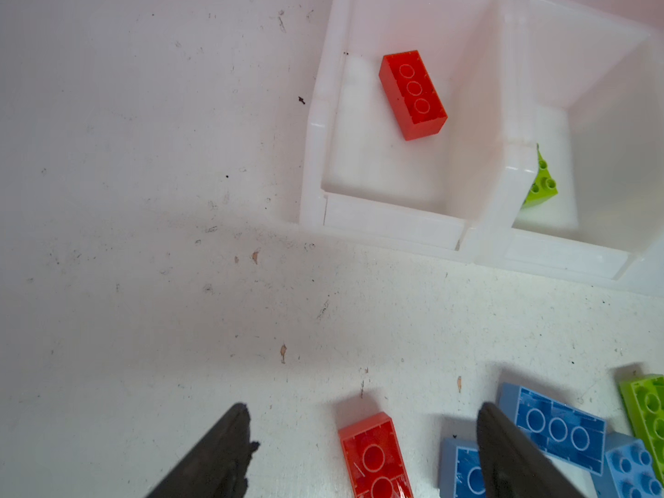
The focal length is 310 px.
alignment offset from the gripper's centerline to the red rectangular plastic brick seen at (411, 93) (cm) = right by 4 and up by 8
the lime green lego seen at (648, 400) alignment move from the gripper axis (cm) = right by 22 and down by 11
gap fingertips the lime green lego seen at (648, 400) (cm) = 26
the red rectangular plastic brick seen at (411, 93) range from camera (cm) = 25
